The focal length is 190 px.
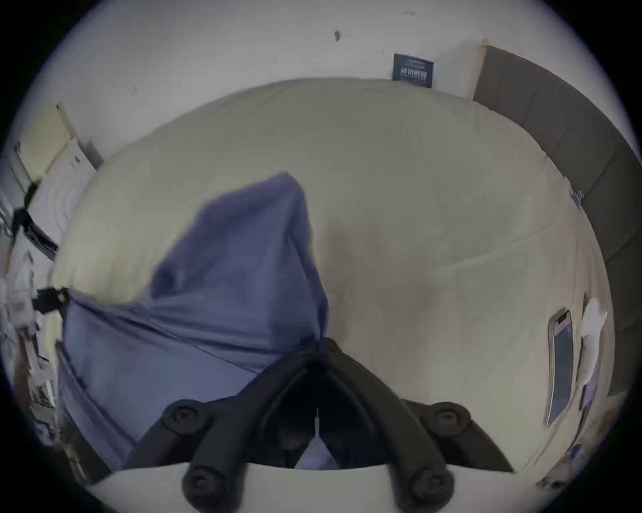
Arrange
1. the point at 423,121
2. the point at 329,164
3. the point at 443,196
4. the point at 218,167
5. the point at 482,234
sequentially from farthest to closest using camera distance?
1. the point at 423,121
2. the point at 218,167
3. the point at 329,164
4. the point at 443,196
5. the point at 482,234

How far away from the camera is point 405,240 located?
0.501 ft

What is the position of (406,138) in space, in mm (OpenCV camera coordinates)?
(124, -173, 224)

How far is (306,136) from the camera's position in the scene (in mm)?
237

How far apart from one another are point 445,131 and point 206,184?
0.392 meters

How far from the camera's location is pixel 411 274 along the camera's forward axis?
0.140m

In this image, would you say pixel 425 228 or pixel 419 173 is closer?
pixel 425 228

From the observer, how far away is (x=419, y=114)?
0.274 meters

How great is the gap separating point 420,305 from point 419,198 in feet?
0.355

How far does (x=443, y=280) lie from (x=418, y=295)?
0.090 ft

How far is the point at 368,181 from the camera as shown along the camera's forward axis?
0.185 meters

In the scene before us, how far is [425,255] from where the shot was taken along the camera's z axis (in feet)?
0.478

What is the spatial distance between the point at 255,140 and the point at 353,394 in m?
0.318

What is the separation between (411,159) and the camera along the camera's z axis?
0.199 m

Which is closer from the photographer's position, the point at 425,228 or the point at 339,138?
the point at 425,228

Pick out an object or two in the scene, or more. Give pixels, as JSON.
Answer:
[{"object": "phone", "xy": [559, 368]}, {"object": "cloth", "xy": [302, 319]}]

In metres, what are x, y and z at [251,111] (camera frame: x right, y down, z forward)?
(-0.158, -0.330, 0.329)

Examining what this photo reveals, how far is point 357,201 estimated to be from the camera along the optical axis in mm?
174
